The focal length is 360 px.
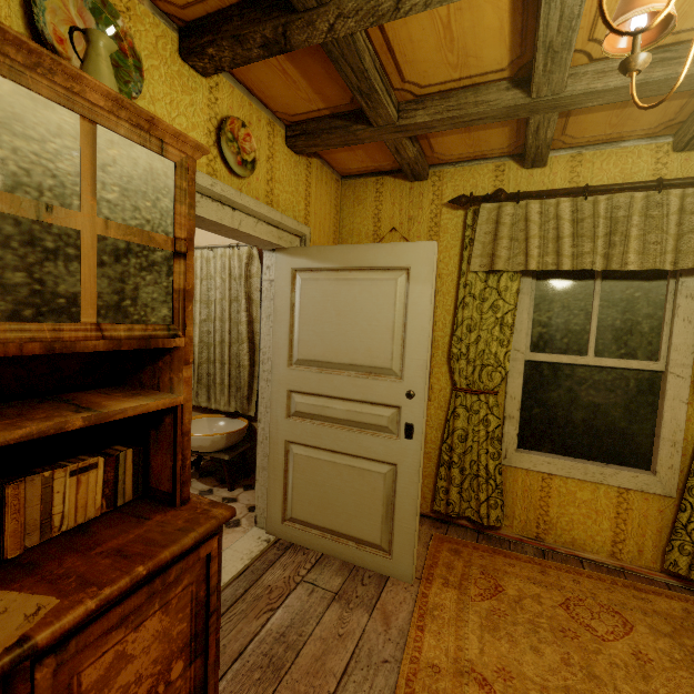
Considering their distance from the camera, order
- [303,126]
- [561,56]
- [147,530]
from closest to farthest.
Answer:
[147,530], [561,56], [303,126]

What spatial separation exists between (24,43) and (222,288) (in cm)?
301

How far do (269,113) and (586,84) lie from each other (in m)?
1.74

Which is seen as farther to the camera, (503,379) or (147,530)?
(503,379)

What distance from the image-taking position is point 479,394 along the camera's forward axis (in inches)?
107

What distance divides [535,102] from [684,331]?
1.71 m

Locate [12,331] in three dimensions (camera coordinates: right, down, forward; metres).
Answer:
(-0.74, -0.03, 0.79)

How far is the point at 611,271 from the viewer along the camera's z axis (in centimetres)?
249

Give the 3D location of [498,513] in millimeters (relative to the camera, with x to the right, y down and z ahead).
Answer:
(1147, 1264, 2686)

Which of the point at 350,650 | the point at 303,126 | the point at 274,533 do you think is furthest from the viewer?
the point at 274,533

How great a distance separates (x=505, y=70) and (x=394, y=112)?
1.92 ft

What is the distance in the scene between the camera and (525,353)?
106 inches

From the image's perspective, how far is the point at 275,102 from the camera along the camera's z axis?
215cm

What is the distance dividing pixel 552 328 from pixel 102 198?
2.78 m

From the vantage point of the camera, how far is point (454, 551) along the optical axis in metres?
2.57

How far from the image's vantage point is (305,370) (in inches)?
96.1

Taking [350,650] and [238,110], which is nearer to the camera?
[350,650]

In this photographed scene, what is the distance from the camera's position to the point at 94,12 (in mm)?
1289

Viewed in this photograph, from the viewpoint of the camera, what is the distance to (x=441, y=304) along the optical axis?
9.47 ft

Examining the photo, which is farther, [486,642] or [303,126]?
[303,126]

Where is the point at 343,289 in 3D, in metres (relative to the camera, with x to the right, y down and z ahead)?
(-0.02, -0.37, 2.30)

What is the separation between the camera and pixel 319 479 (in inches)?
96.0

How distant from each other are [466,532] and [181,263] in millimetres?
2849
